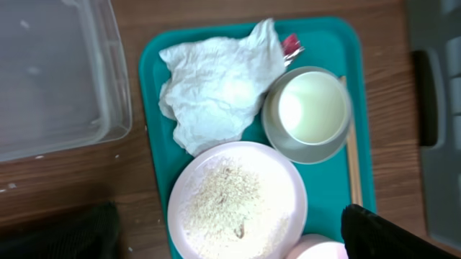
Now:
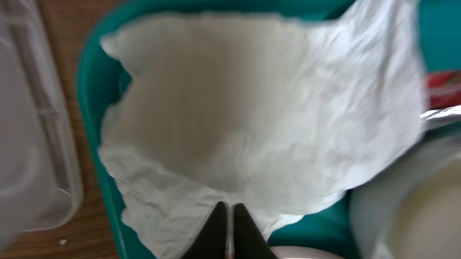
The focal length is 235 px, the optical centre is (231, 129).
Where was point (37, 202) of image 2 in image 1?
[108, 130]
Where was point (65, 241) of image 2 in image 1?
[118, 155]
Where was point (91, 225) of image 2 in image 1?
[134, 145]
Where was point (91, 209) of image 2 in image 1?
[135, 135]
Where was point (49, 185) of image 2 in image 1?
[117, 119]
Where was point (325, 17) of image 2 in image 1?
[241, 41]
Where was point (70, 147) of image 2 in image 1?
[129, 99]
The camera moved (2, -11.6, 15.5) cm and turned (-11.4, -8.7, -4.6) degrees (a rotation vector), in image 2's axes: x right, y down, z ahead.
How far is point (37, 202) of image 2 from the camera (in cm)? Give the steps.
Match in image 1: (108, 130)
Lens distortion: small
Without the rotation = (108, 130) rotated by (11.4, 8.7, 4.6) degrees = (150, 76)
Parallax in y = 76 - 202 = -126 px
Pixels from centre = 76 - 129 = -53 px
Depth = (focal length · move down - pixels from centre · move ahead) / parallax = (235 · (-11.6) - (-53) · 15.5) / (-126) = (-2726 - (-821.5)) / (-126) = -1904.5 / (-126) = 15.1 cm
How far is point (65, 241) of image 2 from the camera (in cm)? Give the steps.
Match in image 1: (118, 155)
Lens distortion: small
Without the rotation = (118, 155) rotated by (11.4, 8.7, 4.6) degrees = (159, 101)
Parallax in y = 101 - 241 = -140 px
Pixels from centre = 101 - 129 = -28 px
Depth = (focal length · move down - pixels from centre · move ahead) / parallax = (235 · (-11.6) - (-28) · 15.5) / (-140) = (-2726 - (-434)) / (-140) = -2292 / (-140) = 16.4 cm
